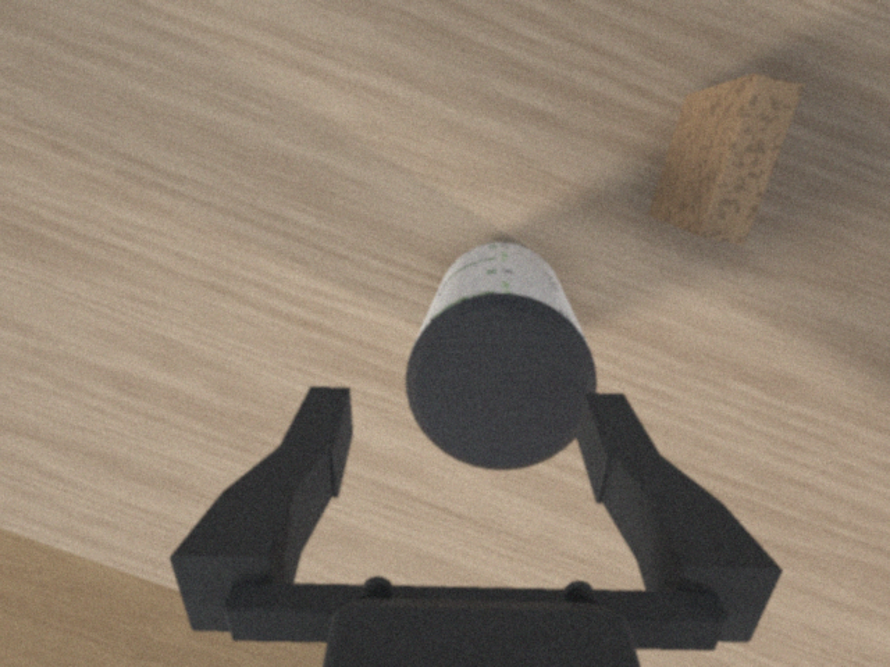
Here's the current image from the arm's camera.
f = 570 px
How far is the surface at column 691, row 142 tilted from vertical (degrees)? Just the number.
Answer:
0
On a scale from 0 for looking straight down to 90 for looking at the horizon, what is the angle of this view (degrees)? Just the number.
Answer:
18
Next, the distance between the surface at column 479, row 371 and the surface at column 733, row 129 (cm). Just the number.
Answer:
13
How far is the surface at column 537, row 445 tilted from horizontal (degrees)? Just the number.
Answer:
0
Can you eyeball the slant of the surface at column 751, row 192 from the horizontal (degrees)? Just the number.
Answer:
0
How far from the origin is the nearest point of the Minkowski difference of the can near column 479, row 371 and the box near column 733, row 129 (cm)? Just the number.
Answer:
5
